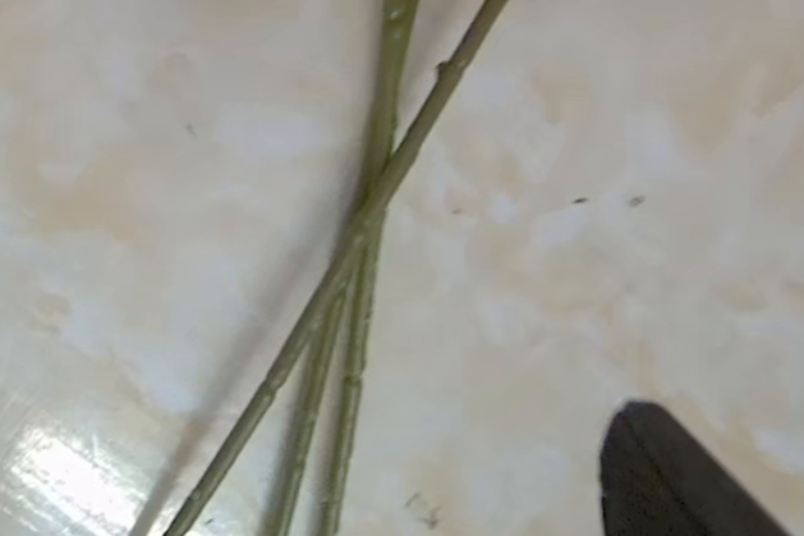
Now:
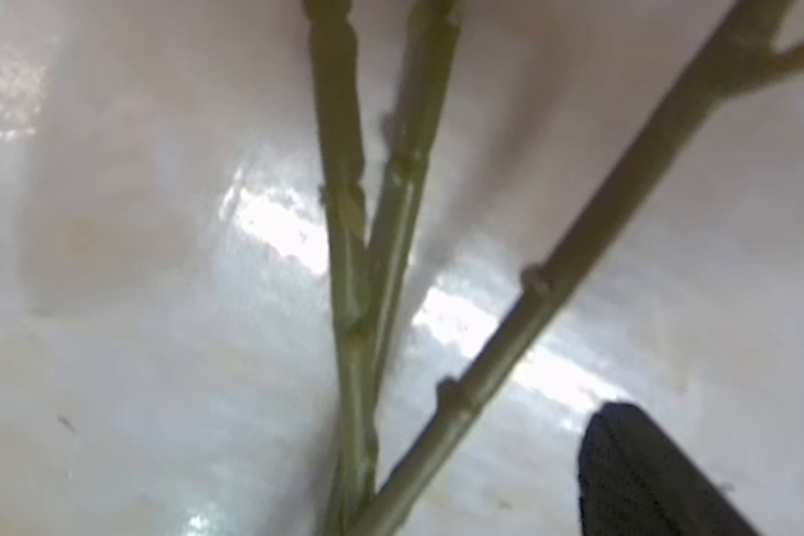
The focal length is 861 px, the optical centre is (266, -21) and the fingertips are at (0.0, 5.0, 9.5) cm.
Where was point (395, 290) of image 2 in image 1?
[406, 36]
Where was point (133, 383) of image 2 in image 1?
[242, 99]
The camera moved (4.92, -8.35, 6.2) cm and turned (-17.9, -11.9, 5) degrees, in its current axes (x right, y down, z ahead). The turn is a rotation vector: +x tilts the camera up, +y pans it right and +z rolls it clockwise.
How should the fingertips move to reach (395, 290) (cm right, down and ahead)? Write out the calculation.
Match in image 1: (406, 36)
Lens distortion: small
Corrected for the turn = (406, 36) rotated by (17.9, 11.9, -5) degrees = (600, -265)
Shift in y = -265 - 290 = -555 px
Pixels from centre = -265 - (-21) = -244 px
Depth = (focal length × move down - pixels from centre × move ahead) / shift = (861 × (-8.35) - (-244) × 6.2) / (-555) = (-7189.35 - (-1512.8)) / (-555) = -5676.55 / (-555) = 10.2 cm
Right of the camera ≈ 1.5 cm
Down from the camera ≈ 3.5 cm
Offset = (right, down, depth) - fingertips = (1.5, 3.5, 10.2) - (0.0, 5.0, 9.5) = (1.5, -1.5, 0.7) cm
Between the fingers? maybe
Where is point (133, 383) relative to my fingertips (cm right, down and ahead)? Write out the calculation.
Match in image 1: (242, 99)
Lens distortion: small
Corrected for the turn = (242, 99) rotated by (17.9, 11.9, -5) degrees = (423, -180)
Shift in y = -180 - 383 = -563 px
Pixels from centre = -180 - (-21) = -159 px
Depth = (focal length × move down - pixels from centre × move ahead) / shift = (861 × (-8.35) - (-159) × 6.2) / (-563) = (-7189.35 - (-985.8)) / (-563) = -6203.55 / (-563) = 11.0 cm
Right of the camera ≈ -1.7 cm
Down from the camera ≈ 4.8 cm
Offset = (right, down, depth) - fingertips = (-1.7, 4.8, 11.0) - (0.0, 5.0, 9.5) = (-1.7, -0.2, 1.5) cm
Between the fingers? maybe
